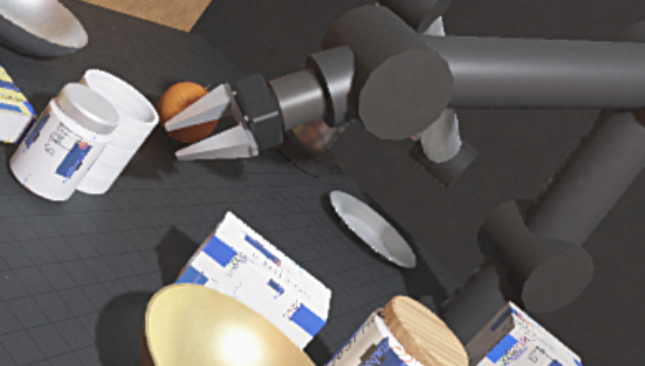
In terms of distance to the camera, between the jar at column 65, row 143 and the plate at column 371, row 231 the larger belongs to the plate.
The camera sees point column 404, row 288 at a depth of 1191 mm.
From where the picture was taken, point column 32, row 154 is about 689 mm away.
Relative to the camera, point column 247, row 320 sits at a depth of 691 mm.
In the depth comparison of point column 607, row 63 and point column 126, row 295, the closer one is point column 126, row 295.
